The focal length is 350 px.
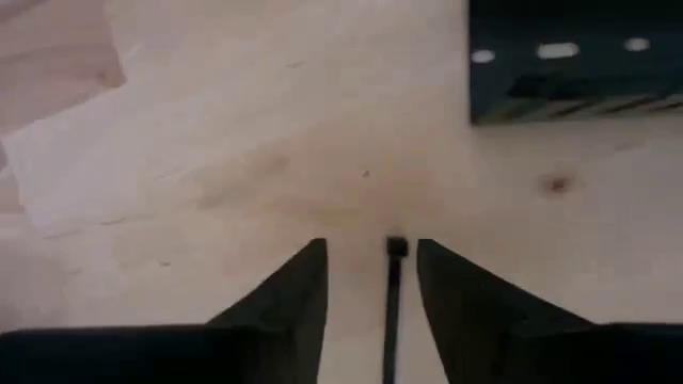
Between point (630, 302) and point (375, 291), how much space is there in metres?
0.089

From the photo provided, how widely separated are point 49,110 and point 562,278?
211 mm

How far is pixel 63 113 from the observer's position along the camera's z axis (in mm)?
141

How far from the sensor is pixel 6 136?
5.69 inches

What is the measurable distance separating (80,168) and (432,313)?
14.8 centimetres

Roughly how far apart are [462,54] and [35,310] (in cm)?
20.3

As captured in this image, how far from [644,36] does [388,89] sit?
3.36 inches

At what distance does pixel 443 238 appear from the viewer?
126 mm

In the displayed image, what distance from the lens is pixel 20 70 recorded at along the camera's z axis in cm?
14.2

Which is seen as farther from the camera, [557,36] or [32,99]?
[32,99]

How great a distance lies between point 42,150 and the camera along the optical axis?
14.3cm

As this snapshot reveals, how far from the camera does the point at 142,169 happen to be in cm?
13.8

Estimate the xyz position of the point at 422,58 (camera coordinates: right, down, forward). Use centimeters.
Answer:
(2.8, -4.9, 12.3)

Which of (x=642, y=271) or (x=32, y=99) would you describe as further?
(x=32, y=99)

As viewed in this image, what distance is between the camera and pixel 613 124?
11.7 centimetres

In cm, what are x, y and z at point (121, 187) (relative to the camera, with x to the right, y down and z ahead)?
(-9.1, -0.4, 14.0)

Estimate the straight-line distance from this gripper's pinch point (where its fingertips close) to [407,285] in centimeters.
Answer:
2.7

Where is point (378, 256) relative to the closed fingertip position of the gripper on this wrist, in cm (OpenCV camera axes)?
(0.3, 0.4, 2.0)

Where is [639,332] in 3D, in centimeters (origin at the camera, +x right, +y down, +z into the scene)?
(3.1, 1.4, 3.6)

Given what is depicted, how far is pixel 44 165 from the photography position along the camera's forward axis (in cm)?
14.3

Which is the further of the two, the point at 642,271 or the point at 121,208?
the point at 121,208

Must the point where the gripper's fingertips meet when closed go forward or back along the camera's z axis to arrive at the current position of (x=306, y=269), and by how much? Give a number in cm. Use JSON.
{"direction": "back", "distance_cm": 2.9}

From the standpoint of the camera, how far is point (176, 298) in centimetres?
14.0

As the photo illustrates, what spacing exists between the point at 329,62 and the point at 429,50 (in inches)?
1.43

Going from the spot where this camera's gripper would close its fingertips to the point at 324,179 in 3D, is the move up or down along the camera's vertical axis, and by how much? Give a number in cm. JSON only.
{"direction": "up", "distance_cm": 2.5}
